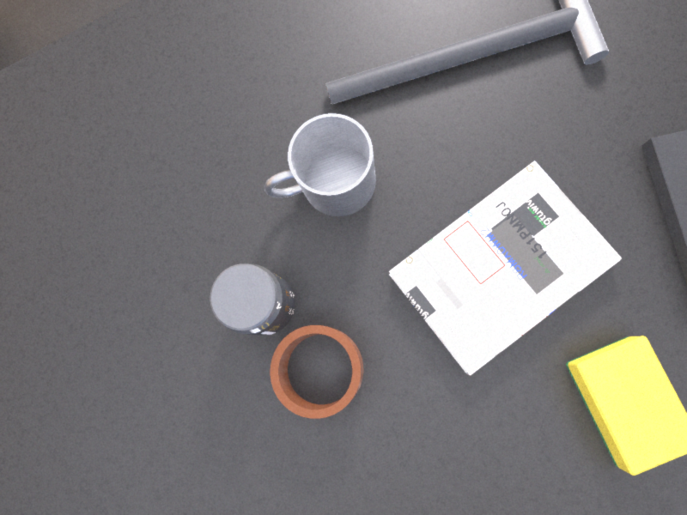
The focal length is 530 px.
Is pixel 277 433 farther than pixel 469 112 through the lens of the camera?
No

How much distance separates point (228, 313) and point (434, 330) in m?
0.223

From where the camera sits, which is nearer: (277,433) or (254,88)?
(277,433)

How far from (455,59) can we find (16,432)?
2.161 ft

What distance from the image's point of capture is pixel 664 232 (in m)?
0.575

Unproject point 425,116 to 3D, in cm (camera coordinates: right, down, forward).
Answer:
(9.6, -16.6, 62.3)

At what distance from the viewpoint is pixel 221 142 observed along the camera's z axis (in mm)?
642

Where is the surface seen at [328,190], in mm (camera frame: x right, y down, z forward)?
(-17, -78, 615)

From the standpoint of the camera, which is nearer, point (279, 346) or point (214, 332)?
point (279, 346)

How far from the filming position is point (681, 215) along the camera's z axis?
554 millimetres

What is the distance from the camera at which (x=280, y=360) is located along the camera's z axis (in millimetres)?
545

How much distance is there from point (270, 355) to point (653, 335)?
16.19 inches

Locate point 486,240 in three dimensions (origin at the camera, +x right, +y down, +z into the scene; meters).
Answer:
(0.153, -0.018, 0.567)

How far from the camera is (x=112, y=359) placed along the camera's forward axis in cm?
61.0

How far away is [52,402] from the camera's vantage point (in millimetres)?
609

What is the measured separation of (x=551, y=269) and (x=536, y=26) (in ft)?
0.914

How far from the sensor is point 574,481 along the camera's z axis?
0.543 m

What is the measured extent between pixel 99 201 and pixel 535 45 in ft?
1.813

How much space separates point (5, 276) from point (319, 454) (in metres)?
0.431

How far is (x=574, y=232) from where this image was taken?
22.02 inches

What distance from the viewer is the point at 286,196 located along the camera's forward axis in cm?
59.6
